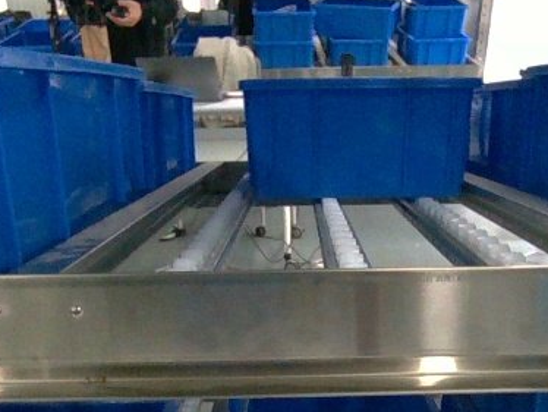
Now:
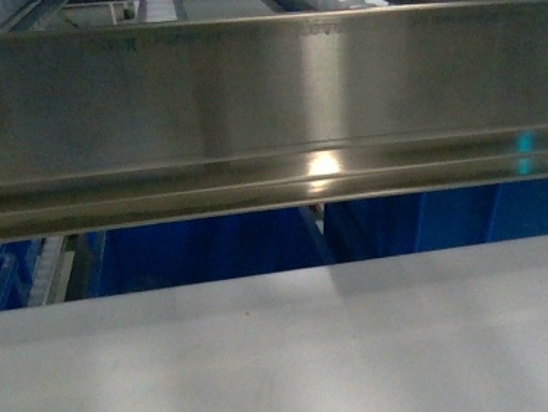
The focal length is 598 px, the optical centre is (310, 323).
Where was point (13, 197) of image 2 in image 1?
[247, 368]
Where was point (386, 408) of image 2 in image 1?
out of view
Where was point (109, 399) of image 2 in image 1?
out of view
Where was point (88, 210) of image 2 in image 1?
[295, 381]
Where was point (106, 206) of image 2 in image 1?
[307, 380]
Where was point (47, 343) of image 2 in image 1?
out of view
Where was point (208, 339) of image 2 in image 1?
out of view
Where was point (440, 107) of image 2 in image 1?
out of view
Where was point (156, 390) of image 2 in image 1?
out of view
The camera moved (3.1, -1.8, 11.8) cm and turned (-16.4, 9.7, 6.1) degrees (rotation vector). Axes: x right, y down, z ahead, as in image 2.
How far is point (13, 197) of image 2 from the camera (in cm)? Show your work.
In image 1: (247, 368)
Lens distortion: small
With the camera's turn undone = (247, 368) rotated by (16.4, -9.7, -6.1) degrees = (135, 206)
Disparity in x = 135 - 13 = 122 px
Pixels from centre = 135 - 310 = -175 px
Depth = (focal length * move right - pixels from centre * move ahead) / disparity = (598 * 3.1 - (-175) * 11.8) / 122 = (1853.8 - (-2065)) / 122 = 3918.8 / 122 = 32.1 cm
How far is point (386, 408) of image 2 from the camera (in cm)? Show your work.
In image 1: out of view, so can't triangulate
Depth ~ 34.3 cm
